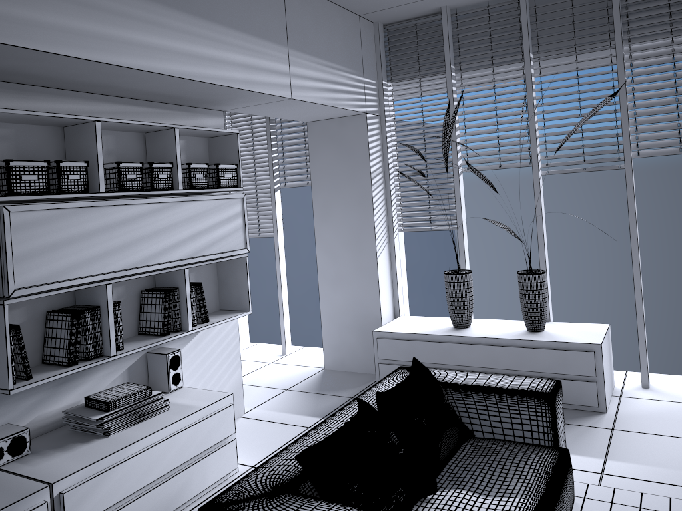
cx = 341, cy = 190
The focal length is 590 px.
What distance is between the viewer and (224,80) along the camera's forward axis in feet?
11.2

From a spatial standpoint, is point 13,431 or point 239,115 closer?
point 13,431

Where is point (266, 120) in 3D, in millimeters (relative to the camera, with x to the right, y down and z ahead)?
(-742, -695, 5862)

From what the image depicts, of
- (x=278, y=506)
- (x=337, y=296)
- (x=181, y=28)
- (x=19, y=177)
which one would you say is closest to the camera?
(x=278, y=506)

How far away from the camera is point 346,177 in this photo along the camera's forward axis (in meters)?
5.09

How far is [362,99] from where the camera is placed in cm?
493

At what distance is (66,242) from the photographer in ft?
9.20

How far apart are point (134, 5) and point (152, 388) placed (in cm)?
220

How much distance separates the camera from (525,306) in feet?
13.9

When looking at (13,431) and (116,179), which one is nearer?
(13,431)

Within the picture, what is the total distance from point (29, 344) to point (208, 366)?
4.36 ft

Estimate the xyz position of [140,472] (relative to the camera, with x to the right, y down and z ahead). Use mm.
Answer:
(-936, 1323, 2746)

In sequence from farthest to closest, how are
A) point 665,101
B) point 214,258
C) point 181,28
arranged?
point 665,101 → point 214,258 → point 181,28

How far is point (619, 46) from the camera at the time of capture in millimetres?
4248

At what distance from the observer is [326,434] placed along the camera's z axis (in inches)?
96.7

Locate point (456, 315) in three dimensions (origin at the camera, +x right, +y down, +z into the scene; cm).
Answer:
(89, 96, 450)

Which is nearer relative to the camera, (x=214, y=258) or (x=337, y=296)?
(x=214, y=258)

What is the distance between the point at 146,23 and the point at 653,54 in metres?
3.49

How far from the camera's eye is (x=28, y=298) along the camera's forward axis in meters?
2.64

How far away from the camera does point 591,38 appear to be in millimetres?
4641

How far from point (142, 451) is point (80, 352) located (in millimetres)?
590

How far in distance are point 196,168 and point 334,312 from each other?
215cm

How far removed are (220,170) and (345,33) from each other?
169 centimetres
